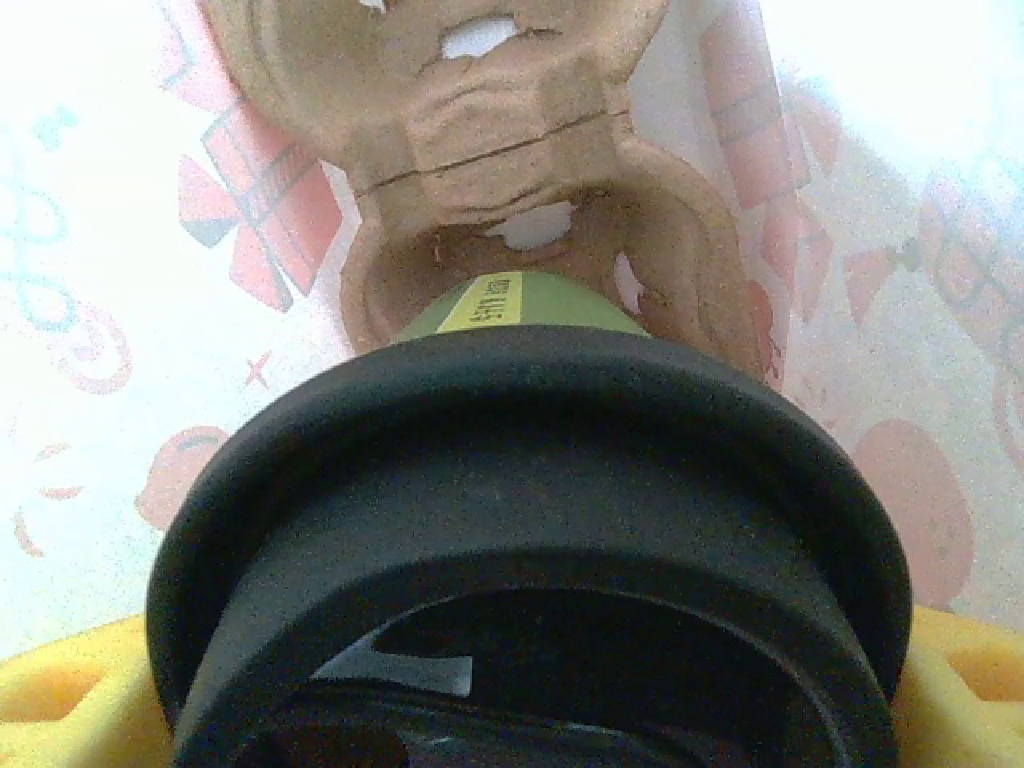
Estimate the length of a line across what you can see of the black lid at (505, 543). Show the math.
Physical size ≈ 7.4 cm
Edge pixels: (161, 547), (897, 540)
Size in the image = √((897 − 161)² + (547 − 540)²) = 736 px
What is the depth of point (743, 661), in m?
0.069
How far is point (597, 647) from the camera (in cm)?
6.5
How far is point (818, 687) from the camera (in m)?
0.052
